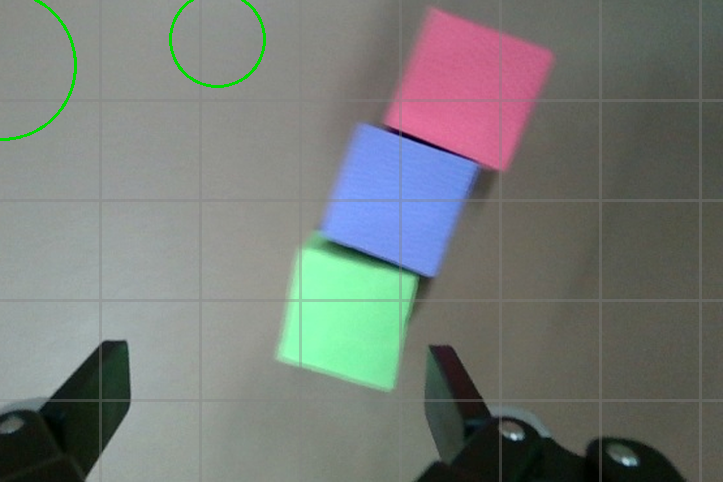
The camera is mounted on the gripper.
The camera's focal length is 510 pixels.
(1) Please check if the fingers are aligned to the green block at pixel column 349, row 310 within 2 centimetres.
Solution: no
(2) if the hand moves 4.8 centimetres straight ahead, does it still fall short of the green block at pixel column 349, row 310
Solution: yes
